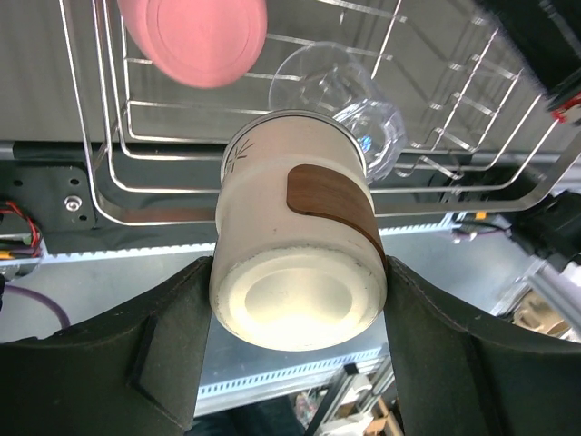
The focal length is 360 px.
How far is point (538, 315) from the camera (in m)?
0.787
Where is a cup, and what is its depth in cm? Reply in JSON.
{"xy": [300, 283], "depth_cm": 11.9}
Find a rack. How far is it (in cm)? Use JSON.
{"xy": [467, 99], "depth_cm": 38.2}
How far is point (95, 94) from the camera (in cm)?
26.8
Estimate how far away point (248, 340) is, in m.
0.138
